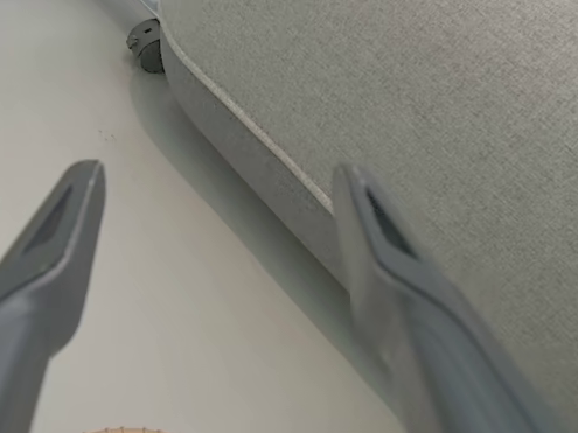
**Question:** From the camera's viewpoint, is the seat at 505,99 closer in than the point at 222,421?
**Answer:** Yes.

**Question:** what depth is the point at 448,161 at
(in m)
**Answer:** Close to 0.377 m.

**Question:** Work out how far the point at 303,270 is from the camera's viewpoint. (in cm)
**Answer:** Estimated at 55.4 cm.

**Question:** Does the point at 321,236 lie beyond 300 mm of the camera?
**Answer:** Yes.

